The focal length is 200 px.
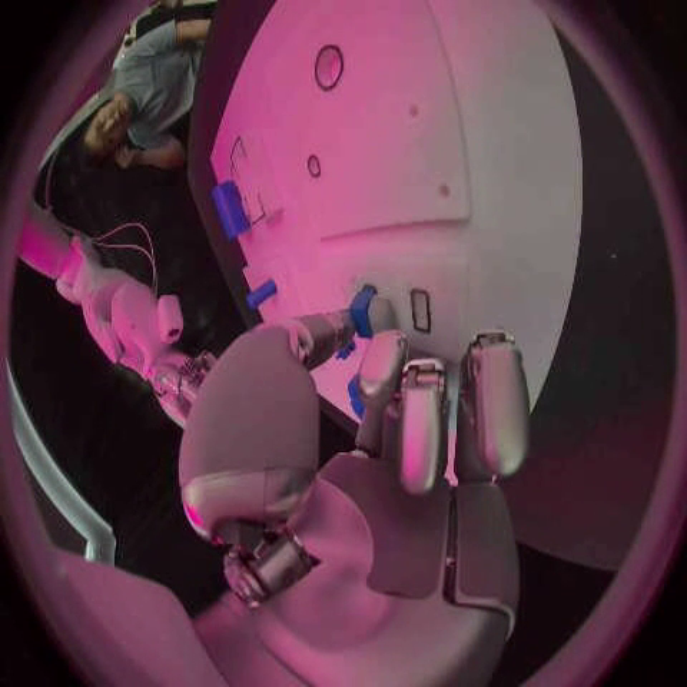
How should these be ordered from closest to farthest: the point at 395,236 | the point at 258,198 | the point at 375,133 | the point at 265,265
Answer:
the point at 375,133, the point at 395,236, the point at 258,198, the point at 265,265

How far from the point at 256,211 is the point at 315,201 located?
74 millimetres

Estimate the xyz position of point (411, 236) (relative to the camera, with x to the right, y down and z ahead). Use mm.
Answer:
(35, -46, 97)

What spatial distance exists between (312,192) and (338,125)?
45 millimetres

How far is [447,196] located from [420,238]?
2.5 centimetres

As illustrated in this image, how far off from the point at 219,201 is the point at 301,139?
0.157 meters

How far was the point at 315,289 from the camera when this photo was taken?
184mm

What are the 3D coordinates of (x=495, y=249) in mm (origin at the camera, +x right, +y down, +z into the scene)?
(69, -34, 70)

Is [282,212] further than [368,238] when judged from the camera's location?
Yes

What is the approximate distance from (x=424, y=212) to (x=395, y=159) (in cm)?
2.5

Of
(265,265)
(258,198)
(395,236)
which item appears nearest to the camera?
(395,236)

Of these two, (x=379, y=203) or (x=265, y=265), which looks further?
(x=265, y=265)

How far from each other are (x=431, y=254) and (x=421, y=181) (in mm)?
31

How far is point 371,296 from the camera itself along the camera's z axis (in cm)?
12.5

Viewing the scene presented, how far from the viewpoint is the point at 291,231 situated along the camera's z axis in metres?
0.167

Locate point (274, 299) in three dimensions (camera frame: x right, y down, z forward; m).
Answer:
(-0.106, -0.050, 0.268)

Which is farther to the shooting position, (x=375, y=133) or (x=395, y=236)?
(x=395, y=236)

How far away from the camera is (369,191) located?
0.306ft

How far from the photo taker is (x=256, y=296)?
21.4 cm

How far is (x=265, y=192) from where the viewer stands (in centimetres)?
14.5

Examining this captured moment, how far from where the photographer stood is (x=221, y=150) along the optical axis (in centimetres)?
18.0

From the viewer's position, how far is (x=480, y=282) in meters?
0.083

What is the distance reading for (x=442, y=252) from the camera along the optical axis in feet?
0.290
